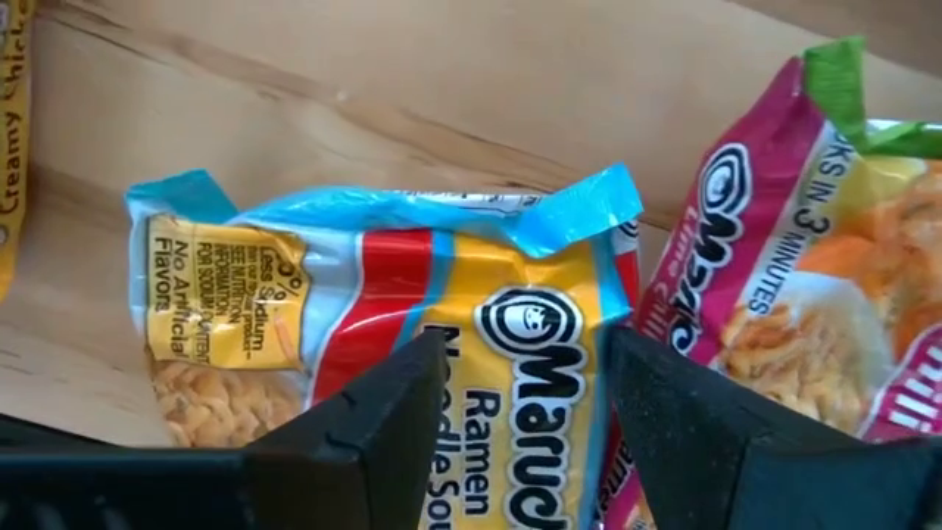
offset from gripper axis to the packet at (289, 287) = Left by 2.1in, up by 0.5in
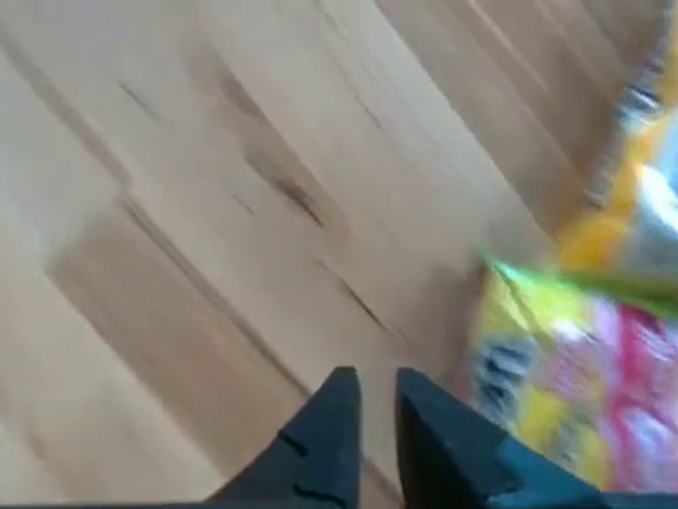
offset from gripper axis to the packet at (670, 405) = Right by 3.0in, down by 0.7in
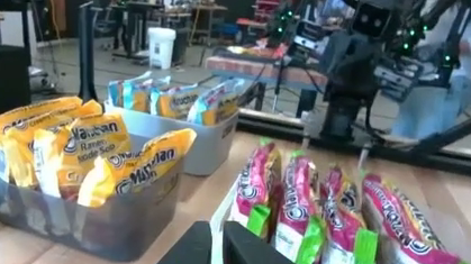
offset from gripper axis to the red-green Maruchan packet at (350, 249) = Right by 3.9in, down by 2.9in
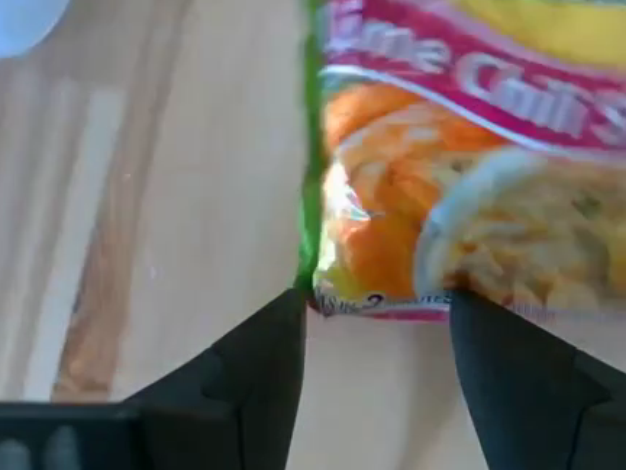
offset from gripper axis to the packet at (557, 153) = Right by 1.5in, up by 1.4in
